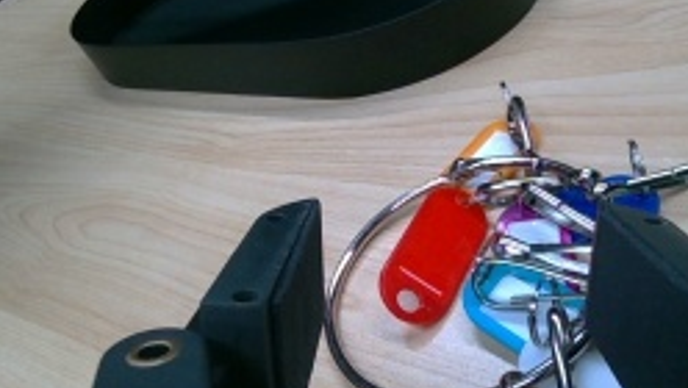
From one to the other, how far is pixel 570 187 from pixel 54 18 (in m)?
0.48

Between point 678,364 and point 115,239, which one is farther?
point 115,239

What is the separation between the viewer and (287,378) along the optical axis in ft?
0.25

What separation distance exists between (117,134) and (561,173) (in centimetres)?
23.9

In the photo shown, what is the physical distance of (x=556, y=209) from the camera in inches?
6.46

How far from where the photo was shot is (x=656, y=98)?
19.8 centimetres

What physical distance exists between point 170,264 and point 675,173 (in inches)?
6.95

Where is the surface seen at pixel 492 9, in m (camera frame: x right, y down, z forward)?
(0.062, -0.077, 0.250)

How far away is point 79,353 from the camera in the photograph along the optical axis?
217mm

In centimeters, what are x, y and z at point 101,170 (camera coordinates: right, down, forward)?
(-11.6, -1.1, 30.6)

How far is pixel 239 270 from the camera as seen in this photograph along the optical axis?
3.27 inches

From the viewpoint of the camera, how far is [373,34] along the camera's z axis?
0.799ft

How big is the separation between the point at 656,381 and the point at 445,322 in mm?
93

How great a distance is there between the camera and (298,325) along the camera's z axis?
0.277ft

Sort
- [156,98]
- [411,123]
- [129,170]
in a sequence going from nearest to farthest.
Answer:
1. [411,123]
2. [129,170]
3. [156,98]

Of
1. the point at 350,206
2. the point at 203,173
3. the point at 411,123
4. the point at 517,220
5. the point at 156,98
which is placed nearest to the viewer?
the point at 517,220

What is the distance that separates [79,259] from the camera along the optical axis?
259mm

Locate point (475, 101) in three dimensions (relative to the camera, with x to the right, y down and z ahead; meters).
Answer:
(0.052, -0.036, 0.234)

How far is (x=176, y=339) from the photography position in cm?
7.3

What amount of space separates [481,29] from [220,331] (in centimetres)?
21.0

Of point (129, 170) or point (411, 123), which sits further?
point (129, 170)

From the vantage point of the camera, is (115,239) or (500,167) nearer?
(500,167)

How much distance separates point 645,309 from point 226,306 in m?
0.06
